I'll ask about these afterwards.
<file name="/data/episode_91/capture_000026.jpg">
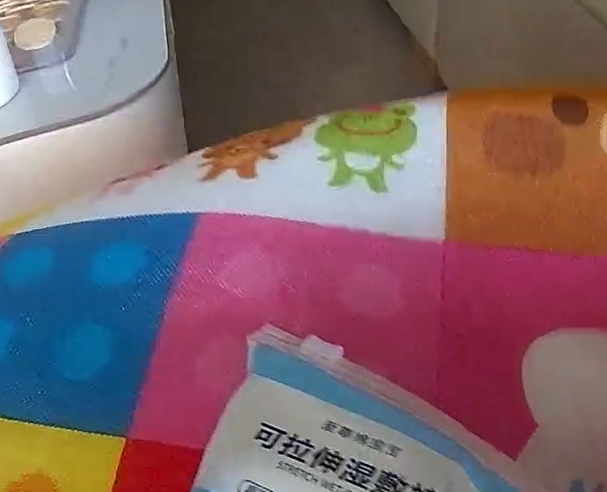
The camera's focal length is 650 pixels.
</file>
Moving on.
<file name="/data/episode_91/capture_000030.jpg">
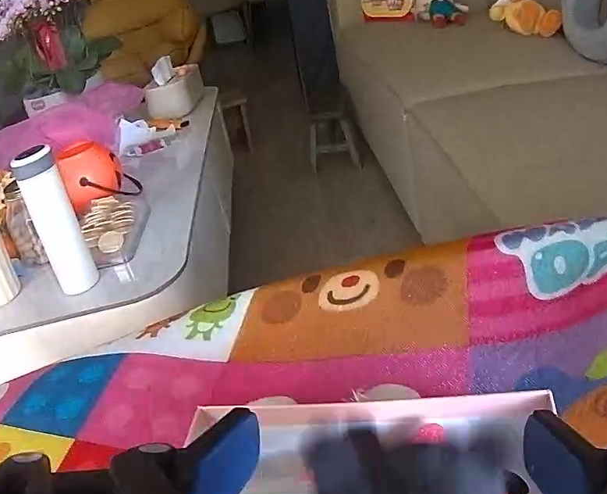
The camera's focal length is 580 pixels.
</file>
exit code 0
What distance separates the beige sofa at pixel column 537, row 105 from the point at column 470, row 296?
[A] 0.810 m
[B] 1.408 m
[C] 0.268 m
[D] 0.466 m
[A]

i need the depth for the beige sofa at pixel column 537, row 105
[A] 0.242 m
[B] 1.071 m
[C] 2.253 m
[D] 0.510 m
[B]

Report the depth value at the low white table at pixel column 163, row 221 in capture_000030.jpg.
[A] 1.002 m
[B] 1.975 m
[A]

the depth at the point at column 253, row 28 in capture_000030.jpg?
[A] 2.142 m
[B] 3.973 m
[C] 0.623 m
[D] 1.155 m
[B]

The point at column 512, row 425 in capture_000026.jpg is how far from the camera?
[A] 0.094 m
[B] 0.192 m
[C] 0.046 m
[B]

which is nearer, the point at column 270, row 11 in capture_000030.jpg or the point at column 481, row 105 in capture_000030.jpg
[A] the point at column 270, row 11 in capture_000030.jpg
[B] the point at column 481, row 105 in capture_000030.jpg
[B]

